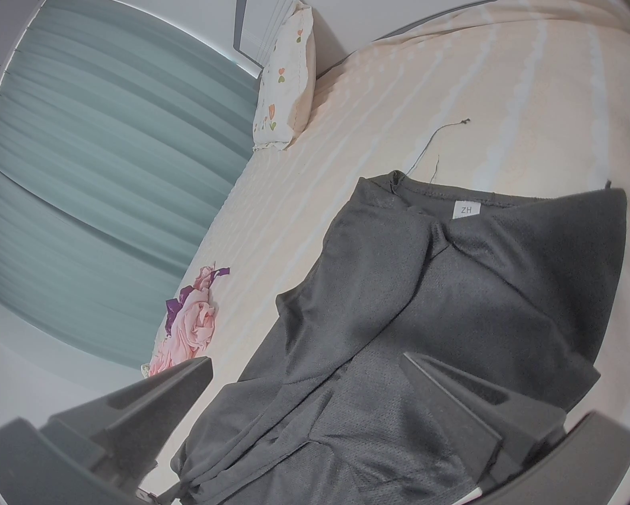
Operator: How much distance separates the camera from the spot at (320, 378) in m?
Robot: Approx. 0.14 metres
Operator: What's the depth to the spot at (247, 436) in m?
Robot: Approx. 0.16 metres
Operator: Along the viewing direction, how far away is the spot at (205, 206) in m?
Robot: Approx. 1.41 metres
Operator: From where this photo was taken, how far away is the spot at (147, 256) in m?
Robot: Approx. 1.36 metres
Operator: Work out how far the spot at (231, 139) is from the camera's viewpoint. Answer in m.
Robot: Approx. 1.29 metres
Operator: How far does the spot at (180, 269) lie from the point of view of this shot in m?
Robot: Approx. 1.52 metres
